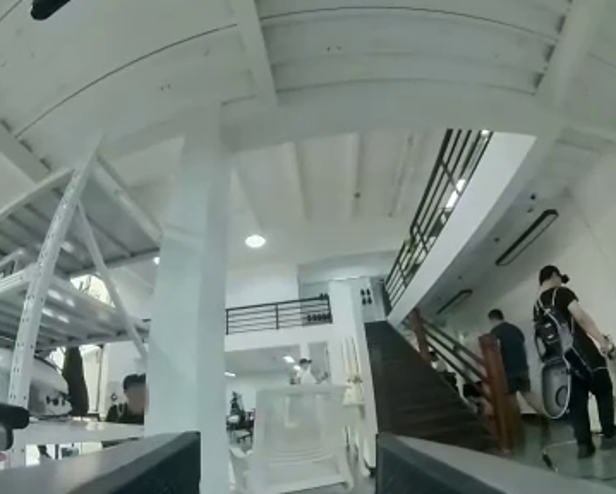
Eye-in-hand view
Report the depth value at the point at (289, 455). Close to 90.4 cm.
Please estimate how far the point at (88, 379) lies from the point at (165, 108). They're about 597.7 cm apart.
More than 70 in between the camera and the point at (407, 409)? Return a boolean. true
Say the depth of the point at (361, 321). 267.9 cm, roughly.
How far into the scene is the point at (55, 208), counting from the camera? I'd estimate 83.0 cm.
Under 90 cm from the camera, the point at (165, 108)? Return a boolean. false
